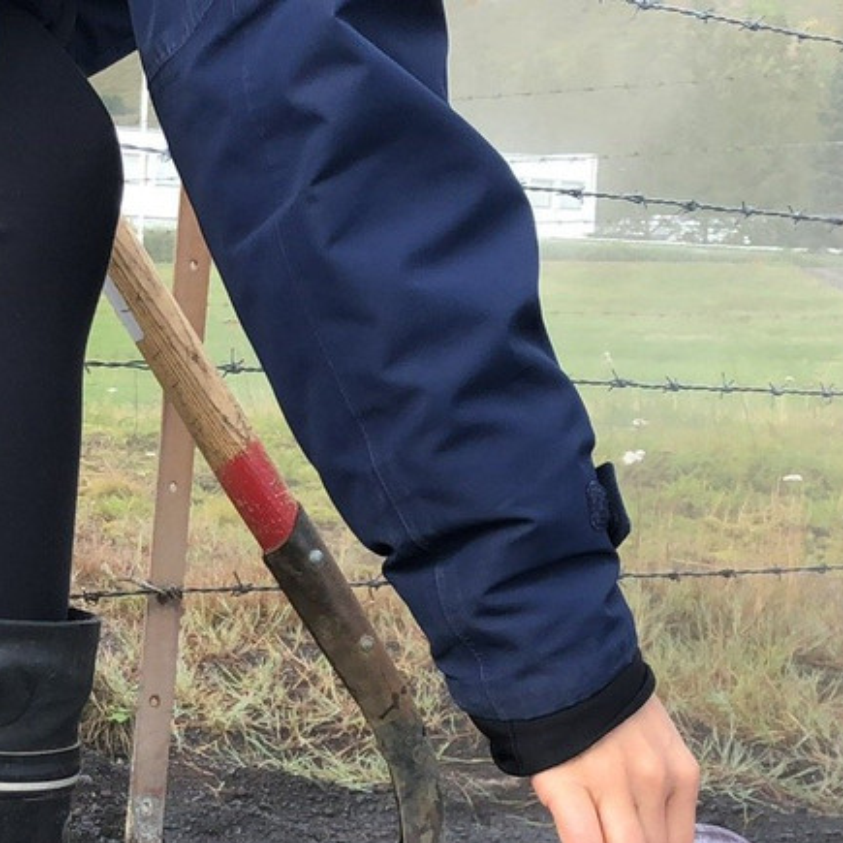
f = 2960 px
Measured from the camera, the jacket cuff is 129 cm away.
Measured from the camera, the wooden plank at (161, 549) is 263 cm away.
